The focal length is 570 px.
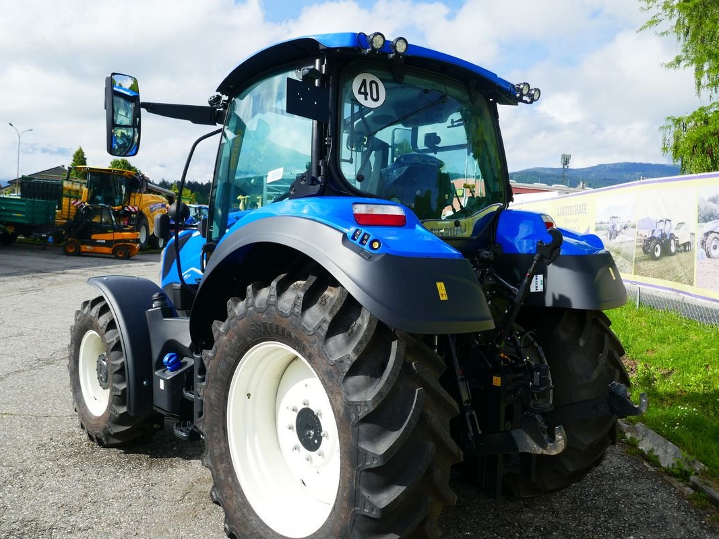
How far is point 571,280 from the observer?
285 cm

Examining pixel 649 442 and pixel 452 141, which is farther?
pixel 649 442

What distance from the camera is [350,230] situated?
2176 millimetres

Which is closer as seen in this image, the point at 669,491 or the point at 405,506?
the point at 405,506

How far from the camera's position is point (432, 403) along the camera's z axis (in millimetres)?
2073

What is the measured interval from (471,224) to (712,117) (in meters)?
15.9

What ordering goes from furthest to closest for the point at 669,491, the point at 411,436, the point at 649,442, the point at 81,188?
the point at 81,188
the point at 649,442
the point at 669,491
the point at 411,436

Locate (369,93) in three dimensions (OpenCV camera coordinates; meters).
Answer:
(0.05, -0.85, 2.73)

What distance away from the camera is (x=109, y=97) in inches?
128

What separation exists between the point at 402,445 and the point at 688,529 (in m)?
1.93

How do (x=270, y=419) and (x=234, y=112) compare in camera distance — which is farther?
(x=234, y=112)

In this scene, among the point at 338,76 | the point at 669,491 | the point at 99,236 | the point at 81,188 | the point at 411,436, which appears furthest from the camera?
the point at 81,188

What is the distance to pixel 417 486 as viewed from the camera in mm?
2028

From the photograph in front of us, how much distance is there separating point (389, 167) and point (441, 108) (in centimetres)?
51

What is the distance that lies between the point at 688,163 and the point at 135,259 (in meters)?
18.2

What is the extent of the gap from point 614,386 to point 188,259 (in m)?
2.97

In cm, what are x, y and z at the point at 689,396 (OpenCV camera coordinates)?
(284, 109, 480)

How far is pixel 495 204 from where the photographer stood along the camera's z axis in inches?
128

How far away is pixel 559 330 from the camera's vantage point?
2.96 meters

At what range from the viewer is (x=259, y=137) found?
320 centimetres

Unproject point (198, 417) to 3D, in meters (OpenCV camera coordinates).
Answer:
(-0.84, 0.77, 2.97)

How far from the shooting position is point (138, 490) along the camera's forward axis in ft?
10.8

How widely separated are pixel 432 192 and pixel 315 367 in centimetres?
119
